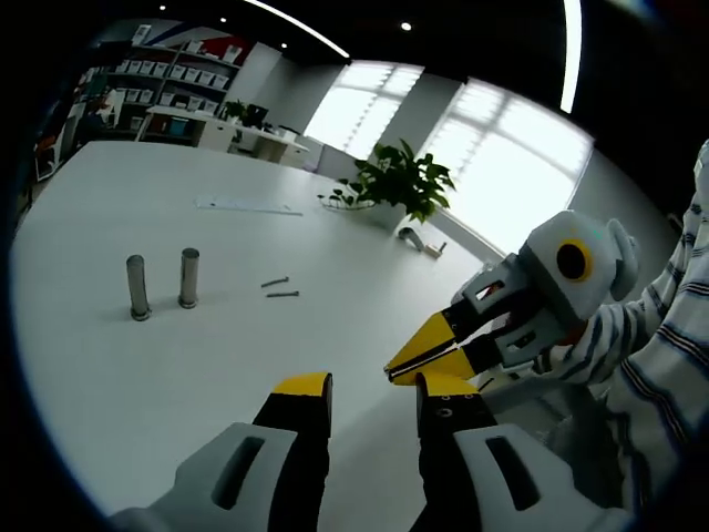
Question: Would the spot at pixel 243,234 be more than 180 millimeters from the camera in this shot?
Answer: Yep.

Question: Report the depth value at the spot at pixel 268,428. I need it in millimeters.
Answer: 55 millimeters.

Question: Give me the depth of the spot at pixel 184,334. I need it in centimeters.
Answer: 17.3 centimeters.

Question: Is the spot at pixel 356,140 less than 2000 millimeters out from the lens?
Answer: Nope.

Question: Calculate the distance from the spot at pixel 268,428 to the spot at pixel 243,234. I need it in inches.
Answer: 15.5 inches.

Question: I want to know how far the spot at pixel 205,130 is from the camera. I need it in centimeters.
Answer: 179.5 centimeters.

